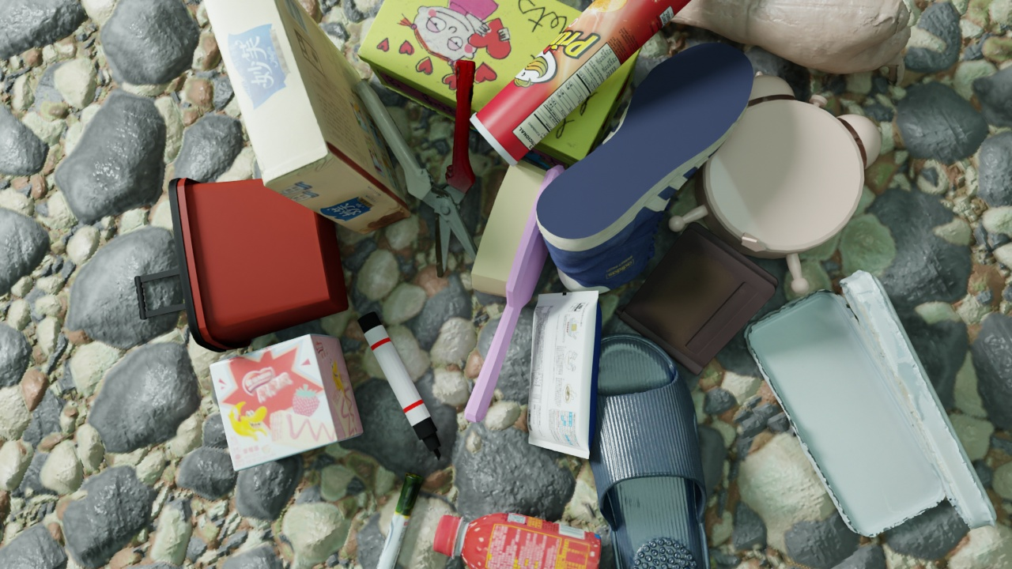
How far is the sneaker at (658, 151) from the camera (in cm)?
61.3
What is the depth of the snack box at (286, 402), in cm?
63.4
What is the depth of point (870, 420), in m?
0.523
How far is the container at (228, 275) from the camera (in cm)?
63.6
